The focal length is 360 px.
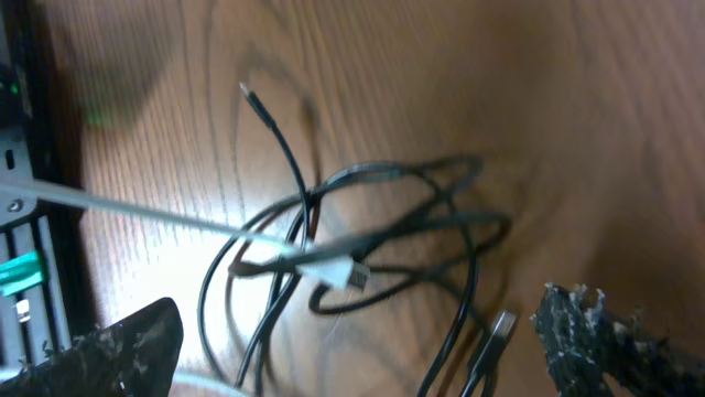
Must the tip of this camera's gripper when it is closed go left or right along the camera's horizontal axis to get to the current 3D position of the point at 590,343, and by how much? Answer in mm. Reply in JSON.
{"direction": "right", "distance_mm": 51}

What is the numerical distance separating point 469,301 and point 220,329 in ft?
0.547

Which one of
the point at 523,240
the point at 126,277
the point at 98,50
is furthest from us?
the point at 98,50

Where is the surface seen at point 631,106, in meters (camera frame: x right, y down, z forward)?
(0.187, -0.060, 0.234)

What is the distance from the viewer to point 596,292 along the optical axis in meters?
0.219

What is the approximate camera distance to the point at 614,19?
24.5cm

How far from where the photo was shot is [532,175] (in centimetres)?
23.5

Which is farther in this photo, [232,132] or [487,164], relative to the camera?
[232,132]

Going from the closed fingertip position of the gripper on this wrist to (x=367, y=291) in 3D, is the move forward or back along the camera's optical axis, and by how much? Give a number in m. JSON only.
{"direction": "forward", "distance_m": 0.141}

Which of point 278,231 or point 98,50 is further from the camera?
point 98,50

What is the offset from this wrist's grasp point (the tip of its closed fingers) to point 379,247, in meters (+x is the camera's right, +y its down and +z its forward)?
(0.020, -0.001, 0.144)

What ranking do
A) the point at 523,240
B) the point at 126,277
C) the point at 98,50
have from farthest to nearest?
the point at 98,50, the point at 126,277, the point at 523,240

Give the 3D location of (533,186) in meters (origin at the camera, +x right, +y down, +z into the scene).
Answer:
(0.121, -0.007, 0.233)

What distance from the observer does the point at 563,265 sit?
0.734 ft

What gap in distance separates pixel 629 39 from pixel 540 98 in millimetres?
73

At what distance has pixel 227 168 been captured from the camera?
261 mm

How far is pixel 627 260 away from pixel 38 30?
479mm

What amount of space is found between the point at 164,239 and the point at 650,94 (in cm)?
34.8

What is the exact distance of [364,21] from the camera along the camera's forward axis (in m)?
0.266

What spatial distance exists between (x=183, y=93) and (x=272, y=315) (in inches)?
7.12

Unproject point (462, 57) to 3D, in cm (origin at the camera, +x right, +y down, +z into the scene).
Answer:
(8.0, -9.9, 25.3)

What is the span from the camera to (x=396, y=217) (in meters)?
0.241

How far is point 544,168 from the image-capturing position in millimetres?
234

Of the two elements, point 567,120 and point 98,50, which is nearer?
point 567,120

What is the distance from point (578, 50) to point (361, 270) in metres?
0.212

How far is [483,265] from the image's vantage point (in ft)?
0.753

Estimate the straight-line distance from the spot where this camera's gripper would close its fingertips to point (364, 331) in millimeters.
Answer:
147
